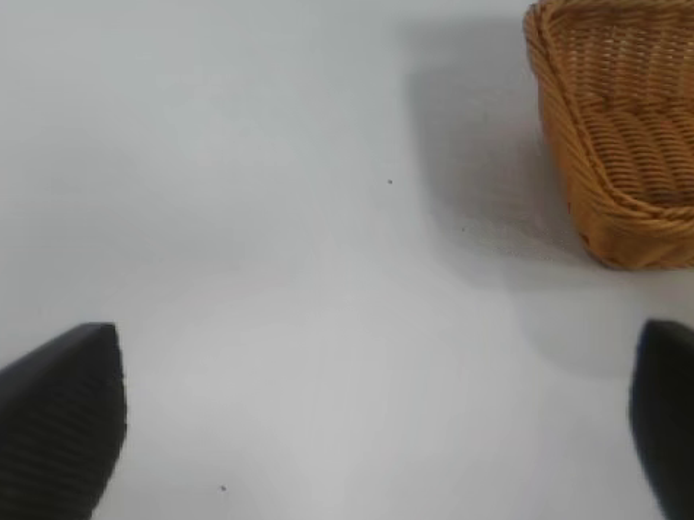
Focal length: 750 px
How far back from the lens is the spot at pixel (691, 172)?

18.9 in

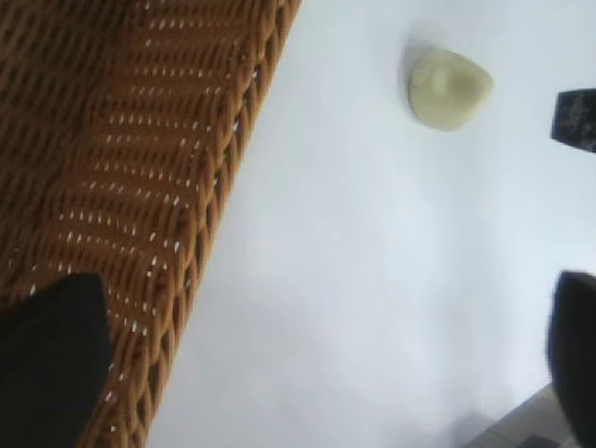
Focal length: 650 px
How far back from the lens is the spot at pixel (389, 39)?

16.8 in

